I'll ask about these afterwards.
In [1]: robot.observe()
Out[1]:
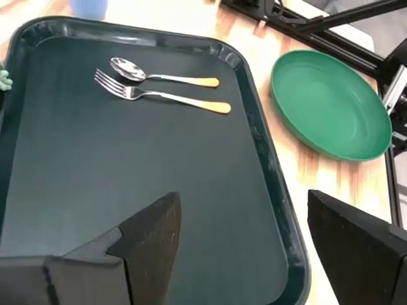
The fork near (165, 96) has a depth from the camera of 16.7 inches.
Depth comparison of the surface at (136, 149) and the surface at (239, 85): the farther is the surface at (239, 85).
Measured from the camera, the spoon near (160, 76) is 17.6 inches away.
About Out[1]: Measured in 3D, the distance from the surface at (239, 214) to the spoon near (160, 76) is 9.8 inches.
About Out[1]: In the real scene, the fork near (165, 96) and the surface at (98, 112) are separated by 3.9 inches, point to point.
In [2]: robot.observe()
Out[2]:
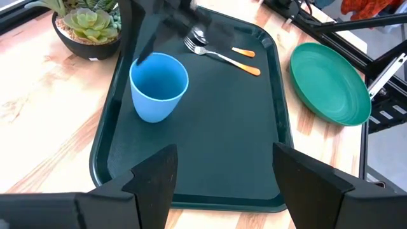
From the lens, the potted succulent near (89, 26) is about 12.3 inches away.
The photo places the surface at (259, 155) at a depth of 15.9 inches.
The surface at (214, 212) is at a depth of 12.9 inches.
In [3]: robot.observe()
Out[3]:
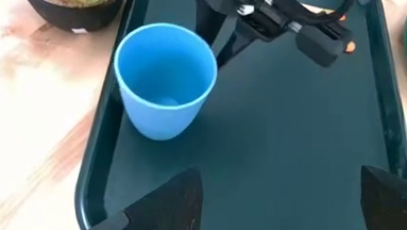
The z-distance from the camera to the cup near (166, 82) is 13.6 inches.
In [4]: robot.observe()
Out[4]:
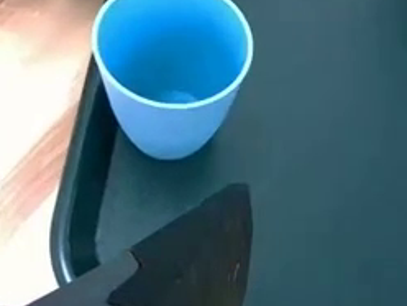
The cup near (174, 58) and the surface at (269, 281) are 6.0 inches apart.
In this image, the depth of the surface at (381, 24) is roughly 16.8 inches.
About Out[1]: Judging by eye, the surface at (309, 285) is 12.7 inches from the camera.
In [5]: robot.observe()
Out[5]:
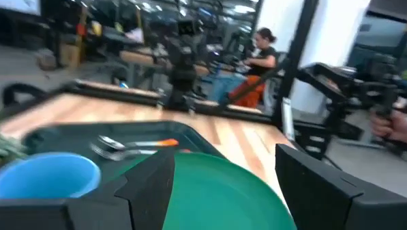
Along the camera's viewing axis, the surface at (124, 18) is 146.1 inches out.
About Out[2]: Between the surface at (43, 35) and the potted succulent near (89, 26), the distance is 4.7 inches.
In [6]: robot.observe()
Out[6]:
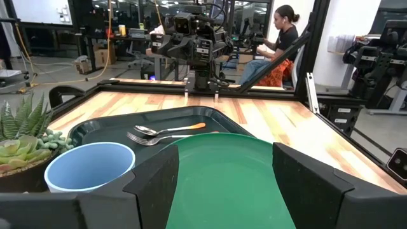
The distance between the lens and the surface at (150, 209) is 2.7 inches.
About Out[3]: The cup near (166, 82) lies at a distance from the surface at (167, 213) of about 10.9 inches.
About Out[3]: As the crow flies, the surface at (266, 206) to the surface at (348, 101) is 7.4 inches.
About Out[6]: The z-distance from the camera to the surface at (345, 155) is 17.7 inches.
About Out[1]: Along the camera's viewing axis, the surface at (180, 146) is 15.6 inches out.
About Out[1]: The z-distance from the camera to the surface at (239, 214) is 14.4 inches.
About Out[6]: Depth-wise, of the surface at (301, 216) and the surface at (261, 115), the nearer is the surface at (301, 216).
